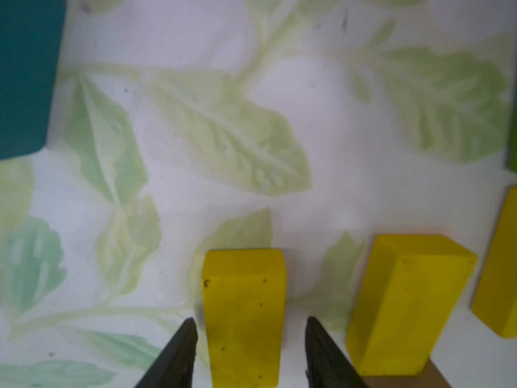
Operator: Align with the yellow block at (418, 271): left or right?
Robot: Right
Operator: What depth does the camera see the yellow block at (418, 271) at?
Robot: 7.7 cm
